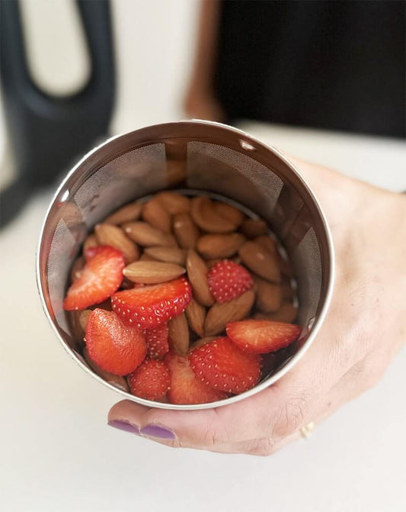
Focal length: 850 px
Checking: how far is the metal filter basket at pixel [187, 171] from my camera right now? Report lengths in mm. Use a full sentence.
The distance from the camera to the metal filter basket at pixel [187, 171] is 311 millimeters.
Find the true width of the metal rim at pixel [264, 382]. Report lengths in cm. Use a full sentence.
The metal rim at pixel [264, 382] measures 8.7 centimeters across.
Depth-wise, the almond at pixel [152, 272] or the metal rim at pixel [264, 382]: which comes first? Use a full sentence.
The nearer to the camera, of the almond at pixel [152, 272] and the metal rim at pixel [264, 382], is the metal rim.
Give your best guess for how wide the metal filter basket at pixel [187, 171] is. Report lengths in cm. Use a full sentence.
The physical width of the metal filter basket at pixel [187, 171] comes out to 9.4 centimeters.
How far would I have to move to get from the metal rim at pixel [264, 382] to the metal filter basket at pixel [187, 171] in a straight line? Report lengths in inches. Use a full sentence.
The real-world distance between the metal rim at pixel [264, 382] and the metal filter basket at pixel [187, 171] is approximately 3.5 inches.
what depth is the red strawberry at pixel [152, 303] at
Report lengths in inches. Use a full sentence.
The red strawberry at pixel [152, 303] lies at roughly 11.3 inches from the camera.
